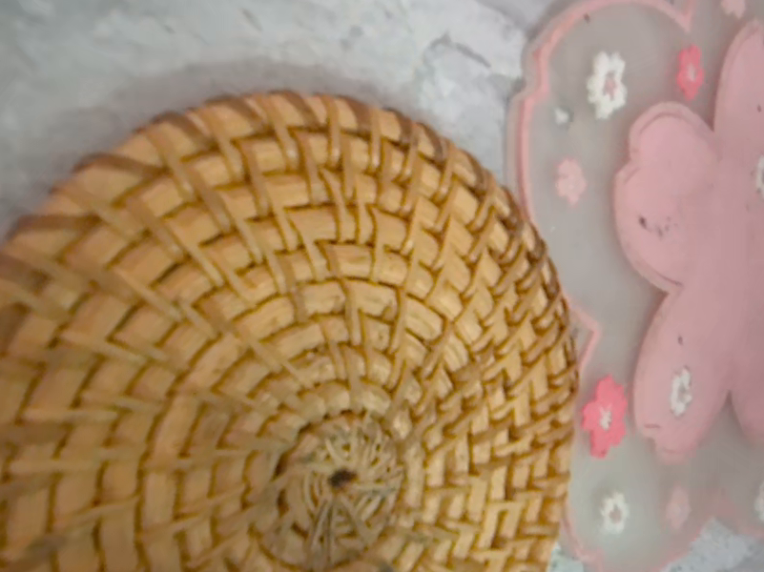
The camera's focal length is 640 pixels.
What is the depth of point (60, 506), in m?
0.08
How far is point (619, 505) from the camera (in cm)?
14.4
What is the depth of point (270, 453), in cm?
9.3
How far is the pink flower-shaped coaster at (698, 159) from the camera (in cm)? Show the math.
Real span: about 13.4 cm
Edges: (673, 2), (753, 535)
Apparent span = sqrt((753 - 673)^2 + (535 - 2)^2) = 539 px
Distance from the camera = focal length * real span / apparent span = 640 * 13.4 / 539 = 15.9 cm
